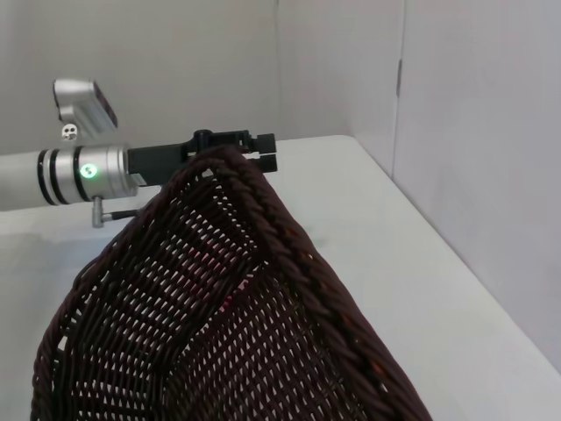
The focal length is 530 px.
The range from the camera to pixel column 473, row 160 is 60 centimeters.
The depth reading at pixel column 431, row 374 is 49 centimeters.
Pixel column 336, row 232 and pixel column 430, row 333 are 21 centimeters apart.
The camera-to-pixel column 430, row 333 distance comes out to 54 centimeters.
